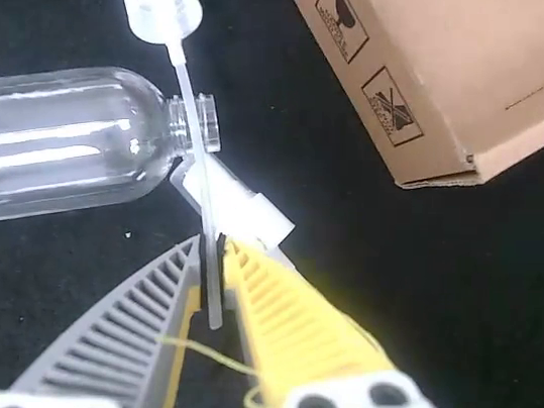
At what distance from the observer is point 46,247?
160 millimetres

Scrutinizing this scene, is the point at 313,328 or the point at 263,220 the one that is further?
the point at 263,220

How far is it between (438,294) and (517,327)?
31mm

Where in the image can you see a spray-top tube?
(183, 91)

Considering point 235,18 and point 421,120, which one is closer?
point 421,120

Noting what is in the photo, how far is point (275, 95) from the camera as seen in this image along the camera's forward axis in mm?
168

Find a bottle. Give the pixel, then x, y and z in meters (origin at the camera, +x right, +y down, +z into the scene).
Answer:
[44, 146], at (-0.066, -0.016, 0.130)

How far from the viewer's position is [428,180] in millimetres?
147

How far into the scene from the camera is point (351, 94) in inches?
6.58

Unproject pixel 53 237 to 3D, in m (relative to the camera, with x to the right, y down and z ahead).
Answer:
(-0.077, 0.012, 0.160)

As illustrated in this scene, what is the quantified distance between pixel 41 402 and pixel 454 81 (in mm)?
161

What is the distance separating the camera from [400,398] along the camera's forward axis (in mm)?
78

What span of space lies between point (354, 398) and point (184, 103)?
0.328 feet

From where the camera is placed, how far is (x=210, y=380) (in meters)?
0.163

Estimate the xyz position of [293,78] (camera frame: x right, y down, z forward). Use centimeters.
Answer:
(0.8, -4.7, 16.9)

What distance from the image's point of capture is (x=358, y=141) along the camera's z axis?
6.70 inches

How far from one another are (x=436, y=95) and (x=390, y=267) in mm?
70

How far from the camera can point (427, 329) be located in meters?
0.169

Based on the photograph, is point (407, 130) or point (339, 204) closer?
point (407, 130)
